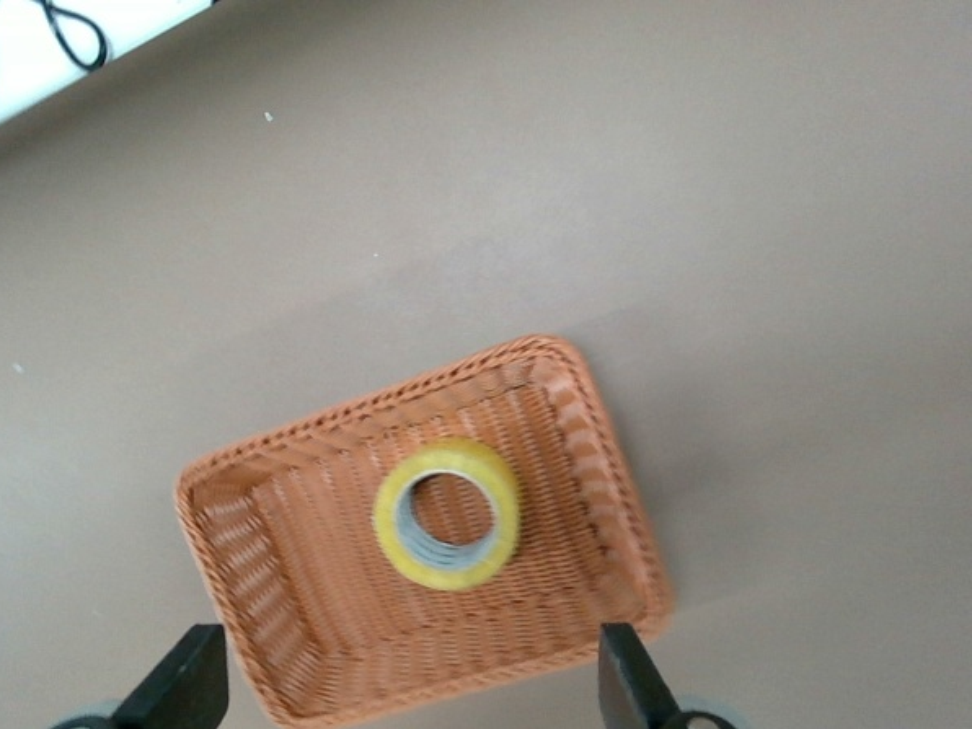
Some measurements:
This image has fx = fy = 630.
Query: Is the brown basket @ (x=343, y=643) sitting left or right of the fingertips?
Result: Left.
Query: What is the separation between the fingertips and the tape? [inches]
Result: 13.4 inches.
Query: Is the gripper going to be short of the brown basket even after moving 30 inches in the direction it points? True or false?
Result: False.
